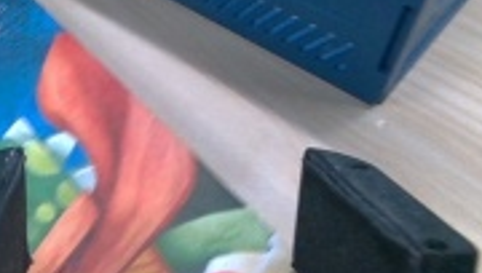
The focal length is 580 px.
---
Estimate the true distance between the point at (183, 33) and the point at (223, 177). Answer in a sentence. The distance is about 2.4 inches.
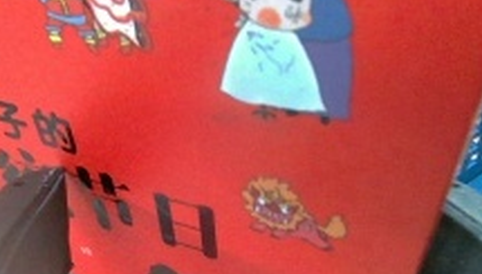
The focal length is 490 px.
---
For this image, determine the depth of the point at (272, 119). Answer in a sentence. The camera is 3.2 inches from the point at (272, 119).
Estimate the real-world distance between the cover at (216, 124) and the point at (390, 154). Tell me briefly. Straight line: 1.2 inches.
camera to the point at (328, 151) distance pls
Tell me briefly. Maybe 3.2 inches.
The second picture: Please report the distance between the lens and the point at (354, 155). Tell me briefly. Looks like 3.1 inches.
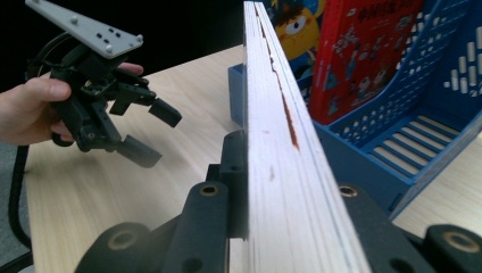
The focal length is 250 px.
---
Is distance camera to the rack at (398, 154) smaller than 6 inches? No
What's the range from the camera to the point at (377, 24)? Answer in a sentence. It's about 11.9 inches away.
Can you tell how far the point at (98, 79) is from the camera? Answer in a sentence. Its depth is about 9.5 inches.
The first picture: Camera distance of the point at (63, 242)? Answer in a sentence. That's 4.3 inches.
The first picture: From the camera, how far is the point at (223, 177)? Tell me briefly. Depth: 6.9 inches.
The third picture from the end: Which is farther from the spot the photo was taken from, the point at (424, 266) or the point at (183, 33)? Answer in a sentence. The point at (183, 33) is the farther one.
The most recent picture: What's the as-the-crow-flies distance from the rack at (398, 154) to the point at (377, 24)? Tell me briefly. 6.6 inches or so.
